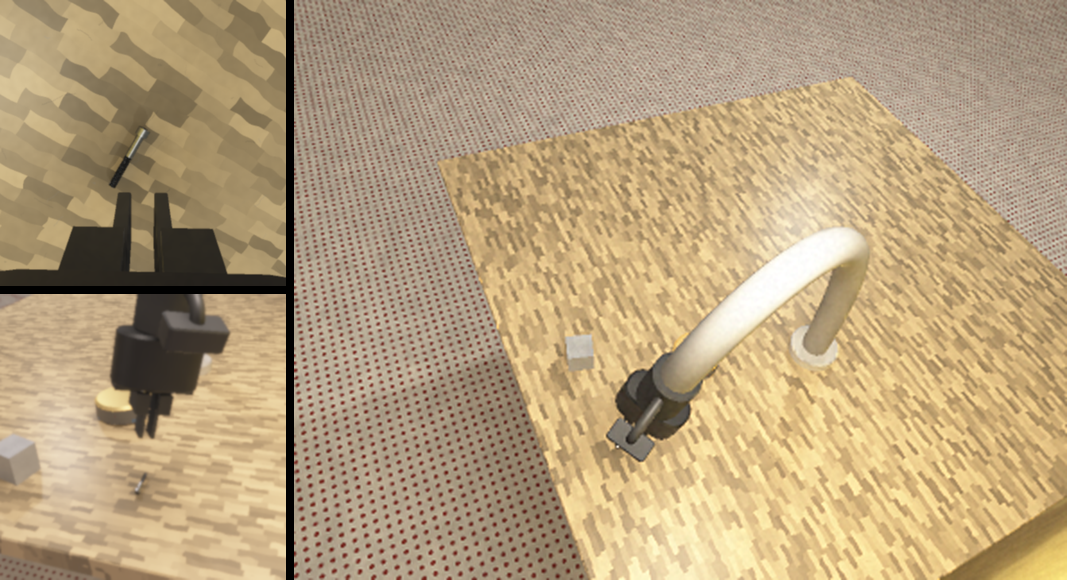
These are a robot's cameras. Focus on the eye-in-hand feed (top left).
The vector from the spot at (183, 69) to the bolt at (129, 155) has a length of 58mm.
The bolt at (129, 155) lies at roughly 205mm from the camera.
Taking depth into account, the spot at (28, 105) and the spot at (268, 169) are 156mm apart.
The depth of the spot at (10, 72) is 183mm.
Of the spot at (225, 172) and the spot at (40, 16), the shallower in depth is the spot at (40, 16).
The Euclidean distance from the spot at (40, 16) to the spot at (10, 72) measures 33mm.
